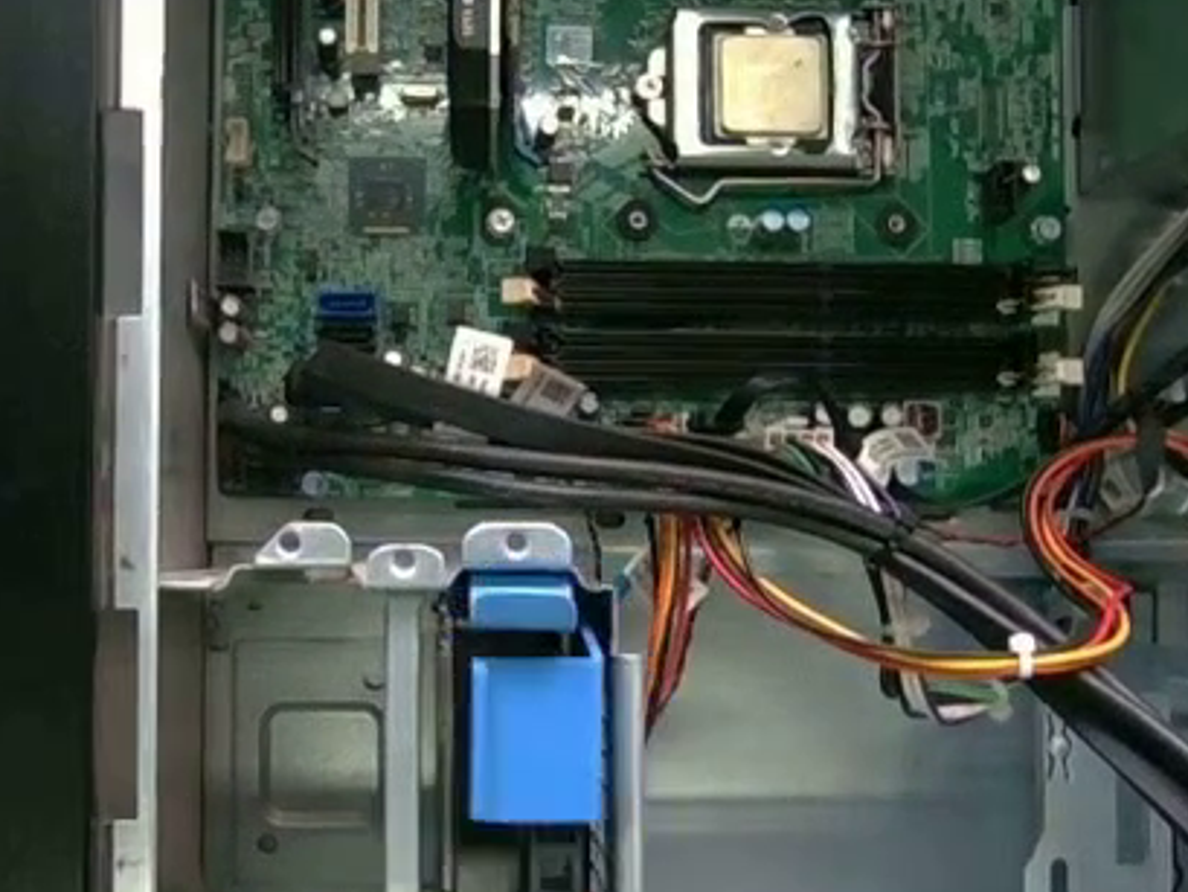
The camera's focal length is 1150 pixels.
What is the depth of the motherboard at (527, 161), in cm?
32.9
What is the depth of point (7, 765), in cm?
16.5
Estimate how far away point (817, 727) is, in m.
0.341
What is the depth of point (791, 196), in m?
0.328
